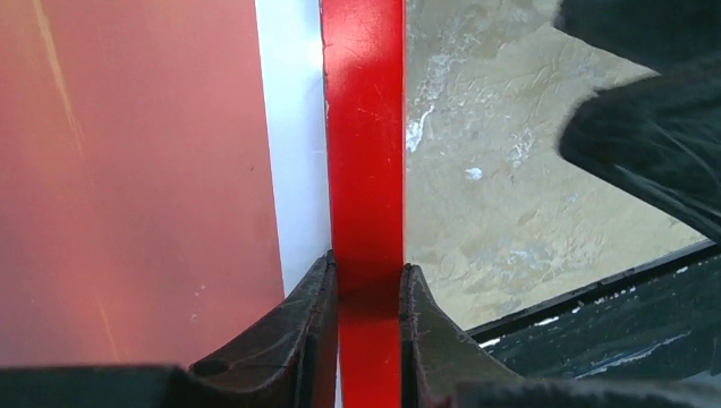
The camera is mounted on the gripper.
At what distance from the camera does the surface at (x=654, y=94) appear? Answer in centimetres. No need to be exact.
Around 8 centimetres.
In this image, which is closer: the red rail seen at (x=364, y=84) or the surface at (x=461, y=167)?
The red rail seen at (x=364, y=84).
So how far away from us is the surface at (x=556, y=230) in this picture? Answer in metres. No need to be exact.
Around 0.30 metres.
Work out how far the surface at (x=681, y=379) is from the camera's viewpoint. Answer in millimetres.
Around 387 millimetres.
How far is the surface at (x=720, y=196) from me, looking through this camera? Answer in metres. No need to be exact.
Around 0.08 metres.
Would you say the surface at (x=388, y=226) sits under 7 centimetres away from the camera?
No.
